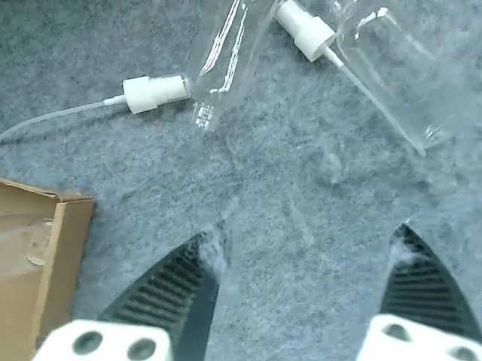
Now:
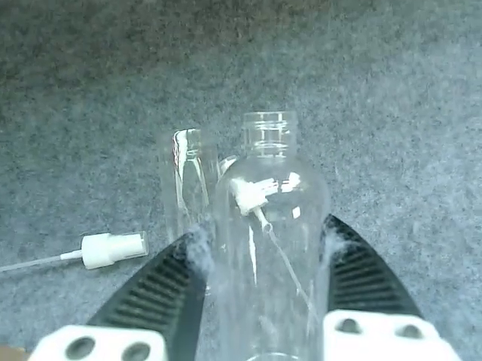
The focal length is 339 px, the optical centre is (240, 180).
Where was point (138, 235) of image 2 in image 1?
[179, 77]
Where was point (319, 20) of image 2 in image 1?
out of view
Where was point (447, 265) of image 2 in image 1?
out of view
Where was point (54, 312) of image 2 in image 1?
[105, 160]
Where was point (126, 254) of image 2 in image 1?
[169, 97]
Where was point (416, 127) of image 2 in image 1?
out of view
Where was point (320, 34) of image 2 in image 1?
out of view
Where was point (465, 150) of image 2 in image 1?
out of view
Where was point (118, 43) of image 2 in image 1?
out of view
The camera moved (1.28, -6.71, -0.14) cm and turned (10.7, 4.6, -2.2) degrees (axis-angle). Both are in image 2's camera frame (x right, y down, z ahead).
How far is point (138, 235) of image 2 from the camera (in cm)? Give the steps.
In image 1: (179, 77)
Lens distortion: small
Corrected for the turn = (179, 77) rotated by (-10.7, -4.6, 2.2) degrees = (156, 139)
Shift in y = 139 − 235 = -96 px
Pixels from centre = 139 − 180 = -41 px
Depth = (focal length × move down − pixels from centre × move ahead) / shift = (339 × (-6.71) − (-41) × (-0.14)) / (-96) = (-2274.69 − 5.74) / (-96) = -2280.43 / (-96) = 23.8 cm
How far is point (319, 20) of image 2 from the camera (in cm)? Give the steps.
In image 1: out of view, so can't triangulate
Estimated depth ≈ 28.9 cm
